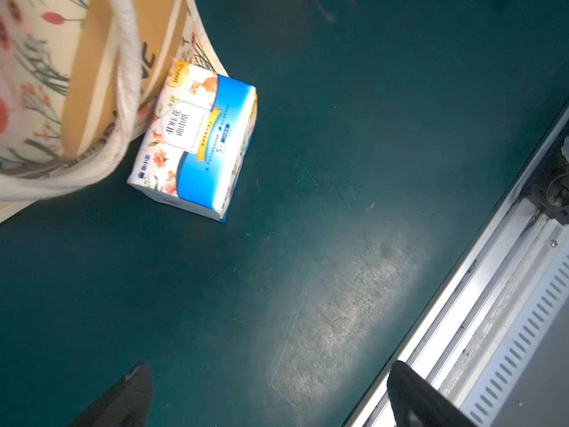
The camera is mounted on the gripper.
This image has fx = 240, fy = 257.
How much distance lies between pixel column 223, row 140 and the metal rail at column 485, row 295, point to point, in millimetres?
360 millimetres

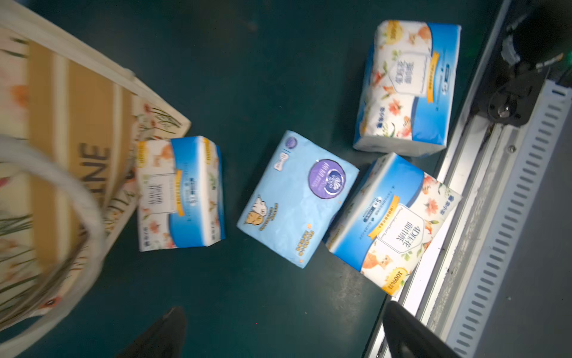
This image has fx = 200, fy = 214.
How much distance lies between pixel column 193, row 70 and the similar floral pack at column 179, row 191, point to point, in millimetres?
198 millimetres

